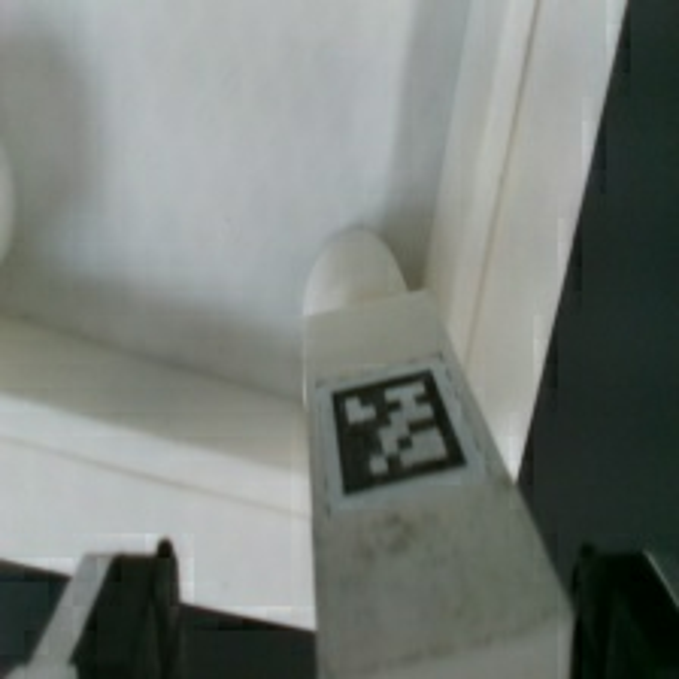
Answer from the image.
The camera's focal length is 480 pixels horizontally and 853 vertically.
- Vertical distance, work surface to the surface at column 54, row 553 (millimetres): 25
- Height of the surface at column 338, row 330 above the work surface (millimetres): 41
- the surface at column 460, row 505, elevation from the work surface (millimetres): 81
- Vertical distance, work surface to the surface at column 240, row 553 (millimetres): 26
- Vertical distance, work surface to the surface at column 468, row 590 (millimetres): 91
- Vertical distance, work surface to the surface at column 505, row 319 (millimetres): 28
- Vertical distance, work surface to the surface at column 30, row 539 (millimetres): 25
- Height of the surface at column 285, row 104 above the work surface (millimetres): 0
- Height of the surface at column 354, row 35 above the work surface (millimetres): 0
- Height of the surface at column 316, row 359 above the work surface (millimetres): 47
